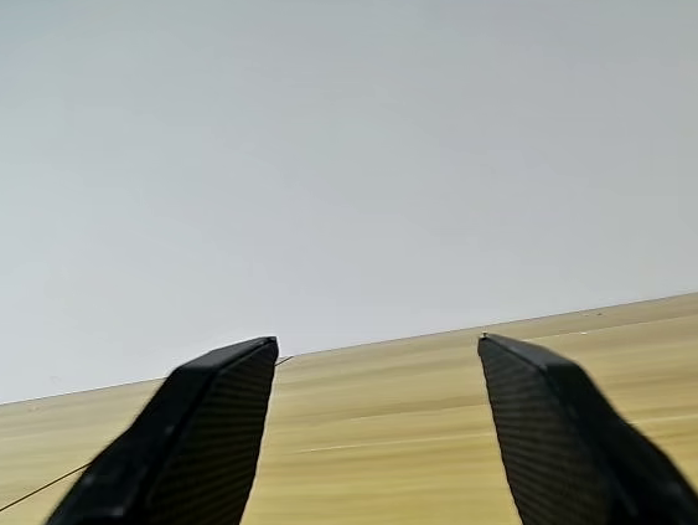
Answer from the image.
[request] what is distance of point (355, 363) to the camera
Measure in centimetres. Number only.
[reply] 56.4
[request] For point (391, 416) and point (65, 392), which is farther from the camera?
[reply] point (65, 392)
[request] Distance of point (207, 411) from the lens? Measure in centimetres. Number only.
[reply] 6.4
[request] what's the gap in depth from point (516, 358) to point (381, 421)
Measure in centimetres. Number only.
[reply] 28.2
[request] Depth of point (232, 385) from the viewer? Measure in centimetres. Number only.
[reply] 7.3
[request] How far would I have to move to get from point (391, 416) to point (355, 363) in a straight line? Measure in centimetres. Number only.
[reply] 20.3
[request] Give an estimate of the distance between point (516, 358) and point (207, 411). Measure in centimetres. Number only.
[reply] 6.1
